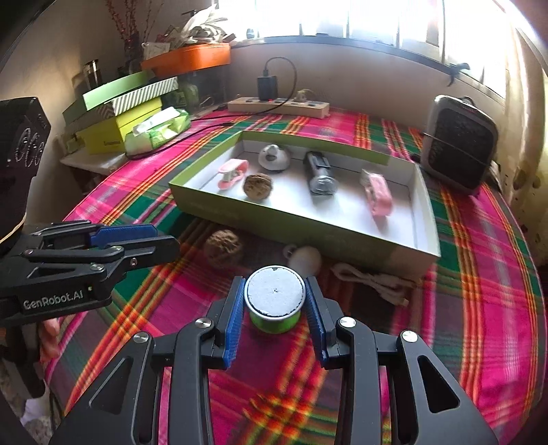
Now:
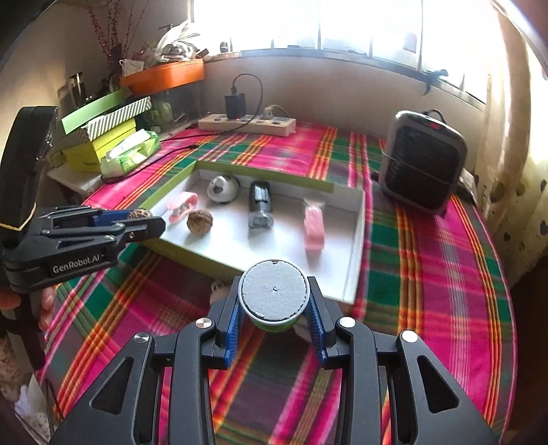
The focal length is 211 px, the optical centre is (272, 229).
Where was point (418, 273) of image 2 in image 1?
[469, 244]
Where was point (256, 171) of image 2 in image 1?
[308, 141]
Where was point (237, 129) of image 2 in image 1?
[271, 110]
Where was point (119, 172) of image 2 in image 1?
[147, 148]
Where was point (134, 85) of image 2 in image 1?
[158, 67]
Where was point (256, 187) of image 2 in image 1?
[311, 156]
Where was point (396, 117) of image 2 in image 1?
[436, 101]
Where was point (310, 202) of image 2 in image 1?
[368, 172]
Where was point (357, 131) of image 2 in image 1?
[386, 119]
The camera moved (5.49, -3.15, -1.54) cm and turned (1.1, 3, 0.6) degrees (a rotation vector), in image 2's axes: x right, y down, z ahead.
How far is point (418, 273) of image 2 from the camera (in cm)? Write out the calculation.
In image 1: (469, 244)
Lens distortion: too large to triangulate
Depth: about 18.8 cm
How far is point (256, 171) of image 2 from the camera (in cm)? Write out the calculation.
In image 1: (308, 141)
Lens distortion: too large to triangulate
Depth: about 26.9 cm
